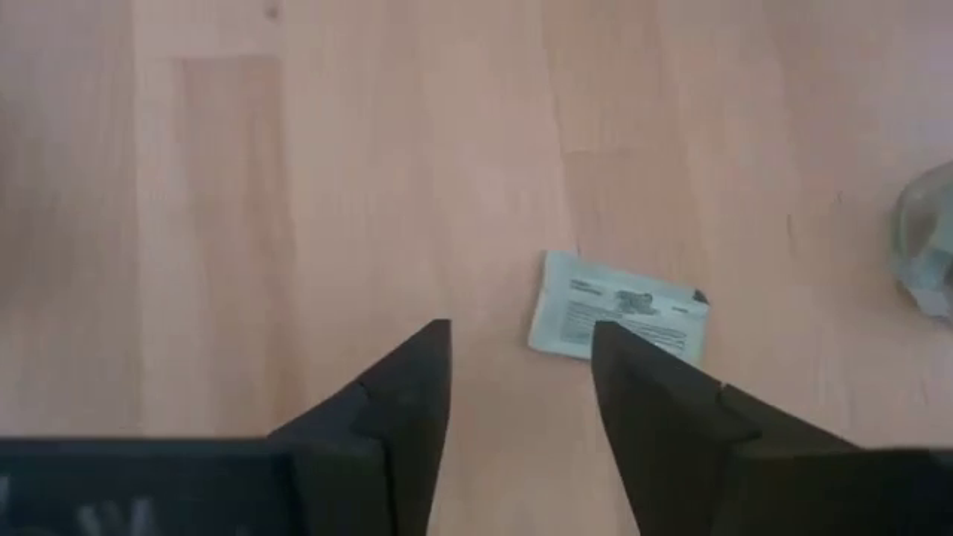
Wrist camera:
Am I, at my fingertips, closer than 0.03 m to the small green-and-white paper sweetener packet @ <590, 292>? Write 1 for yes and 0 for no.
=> 0
